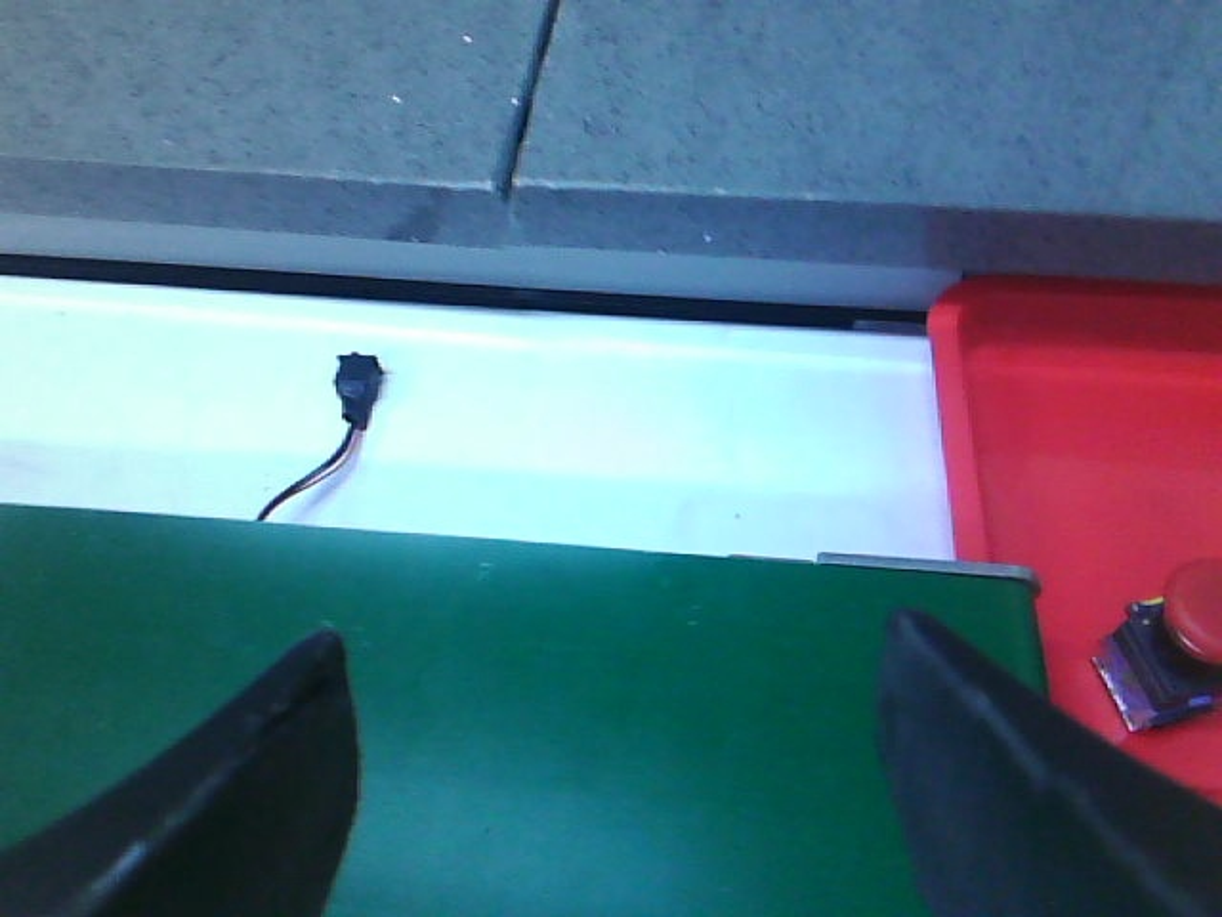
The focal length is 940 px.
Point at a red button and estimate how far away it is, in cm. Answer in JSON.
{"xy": [1194, 587], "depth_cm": 32.7}
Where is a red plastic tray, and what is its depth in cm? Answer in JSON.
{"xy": [1079, 390], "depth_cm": 46.0}
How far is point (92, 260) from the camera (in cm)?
55.1
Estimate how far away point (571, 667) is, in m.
0.33
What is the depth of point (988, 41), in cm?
47.4
